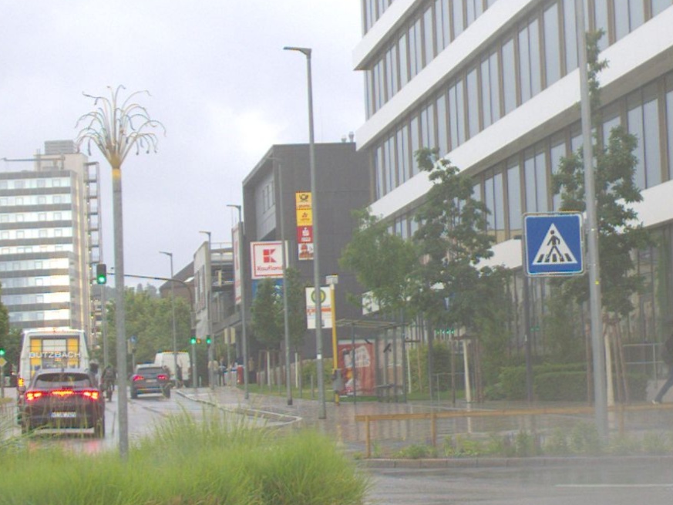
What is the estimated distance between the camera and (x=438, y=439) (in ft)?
114

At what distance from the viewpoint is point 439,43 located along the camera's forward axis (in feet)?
112

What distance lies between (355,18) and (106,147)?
656 inches

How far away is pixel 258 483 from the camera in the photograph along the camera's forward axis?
52.1ft

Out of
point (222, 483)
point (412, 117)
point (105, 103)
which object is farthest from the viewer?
point (412, 117)

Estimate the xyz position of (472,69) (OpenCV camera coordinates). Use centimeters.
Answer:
(177, -236, 3431)

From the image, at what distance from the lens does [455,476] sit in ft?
113

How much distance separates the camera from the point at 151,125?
17934 mm

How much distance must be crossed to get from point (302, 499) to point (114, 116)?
285 cm

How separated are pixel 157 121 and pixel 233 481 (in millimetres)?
3085

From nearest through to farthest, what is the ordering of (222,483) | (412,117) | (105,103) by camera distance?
(222,483), (105,103), (412,117)

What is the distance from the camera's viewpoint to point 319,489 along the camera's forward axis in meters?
17.3

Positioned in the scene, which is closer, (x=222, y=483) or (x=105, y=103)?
(x=222, y=483)

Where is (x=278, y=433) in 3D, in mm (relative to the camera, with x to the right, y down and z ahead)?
(-430, 1334, 19588)

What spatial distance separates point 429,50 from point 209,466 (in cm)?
1861

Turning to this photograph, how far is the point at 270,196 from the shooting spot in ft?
113

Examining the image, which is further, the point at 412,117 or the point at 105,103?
the point at 412,117

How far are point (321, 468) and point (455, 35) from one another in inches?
678

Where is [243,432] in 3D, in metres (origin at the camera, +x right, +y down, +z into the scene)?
(-0.69, 1.32, 19.41)

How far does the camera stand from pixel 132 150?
17789mm

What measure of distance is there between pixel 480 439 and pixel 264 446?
15.7 m

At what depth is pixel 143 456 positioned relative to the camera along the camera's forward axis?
59.6 ft
